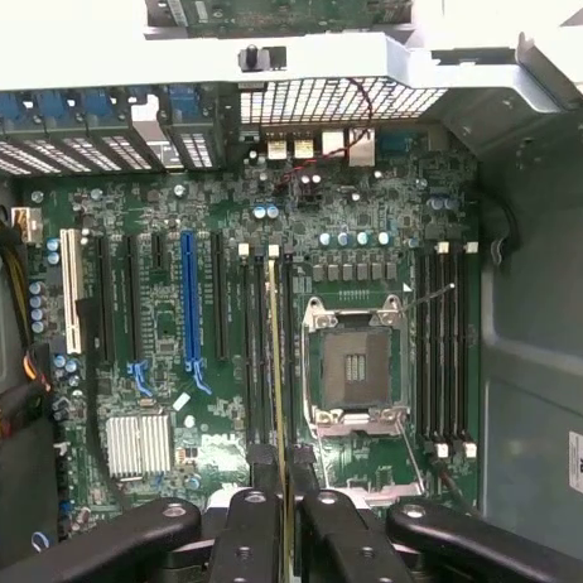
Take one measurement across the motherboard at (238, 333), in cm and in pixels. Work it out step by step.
Actual size ~ 30.9 cm
Endpoints: (50, 348), (478, 314)
Size in the image = sqrt((478 - 50)**2 + (348 - 314)**2) = 429 px
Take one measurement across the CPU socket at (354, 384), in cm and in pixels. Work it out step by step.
Actual size ~ 8.7 cm
Endpoints: (354, 308), (354, 430)
Size in the image = 430 - 308 = 122 px
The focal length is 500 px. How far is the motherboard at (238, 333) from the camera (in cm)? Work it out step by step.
Distance = focal length * actual size / size in the image = 500 * 30.9 / 429 = 36.0 cm
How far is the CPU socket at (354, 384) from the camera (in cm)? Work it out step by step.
Distance = focal length * actual size / size in the image = 500 * 8.7 / 122 = 35.7 cm
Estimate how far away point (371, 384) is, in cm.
35.9
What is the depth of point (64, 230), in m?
0.338
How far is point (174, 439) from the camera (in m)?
0.363
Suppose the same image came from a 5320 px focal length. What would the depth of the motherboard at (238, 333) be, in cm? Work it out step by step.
Distance = focal length * actual size / size in the image = 5320 * 30.9 / 429 = 383.2 cm
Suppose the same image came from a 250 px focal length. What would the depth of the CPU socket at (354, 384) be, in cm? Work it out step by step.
Distance = focal length * actual size / size in the image = 250 * 8.7 / 122 = 17.8 cm
